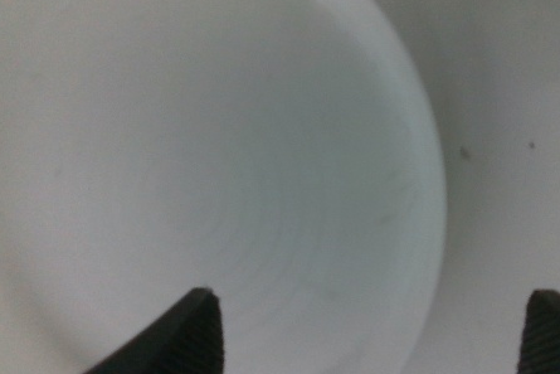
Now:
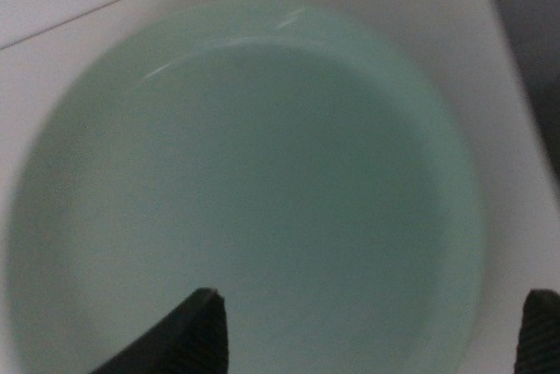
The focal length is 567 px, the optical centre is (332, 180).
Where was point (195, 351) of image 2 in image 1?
on the gripper
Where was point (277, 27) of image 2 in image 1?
out of view
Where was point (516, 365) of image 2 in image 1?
on the gripper
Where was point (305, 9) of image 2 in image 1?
out of view
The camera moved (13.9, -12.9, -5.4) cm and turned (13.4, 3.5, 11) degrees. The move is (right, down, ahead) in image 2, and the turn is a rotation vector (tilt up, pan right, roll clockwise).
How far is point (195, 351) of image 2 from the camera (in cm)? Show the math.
In image 1: it moves with the camera, so can't triangulate
Depth by eye ≈ 9.9 cm
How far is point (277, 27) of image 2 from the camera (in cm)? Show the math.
In image 1: out of view, so can't triangulate
Depth by eye ≈ 24.1 cm
